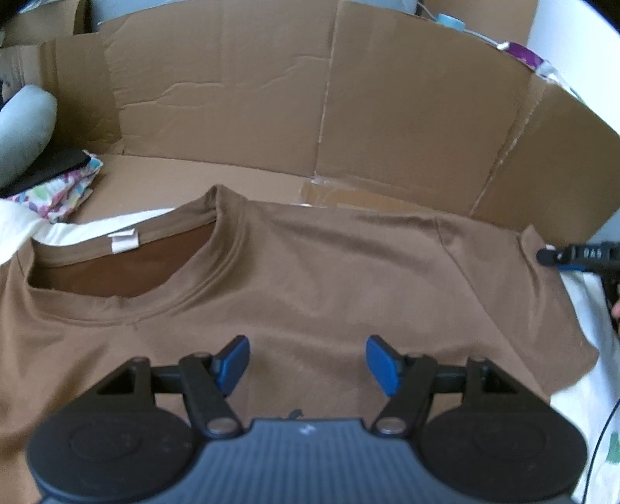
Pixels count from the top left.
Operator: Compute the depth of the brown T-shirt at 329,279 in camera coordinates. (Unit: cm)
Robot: 20.2
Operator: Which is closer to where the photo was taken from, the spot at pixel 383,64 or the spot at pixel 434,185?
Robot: spot at pixel 383,64
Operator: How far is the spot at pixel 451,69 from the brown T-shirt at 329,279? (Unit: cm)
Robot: 23.7
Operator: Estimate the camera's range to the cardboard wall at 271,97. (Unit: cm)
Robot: 26.8
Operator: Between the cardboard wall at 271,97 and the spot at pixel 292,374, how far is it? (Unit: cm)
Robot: 26.9
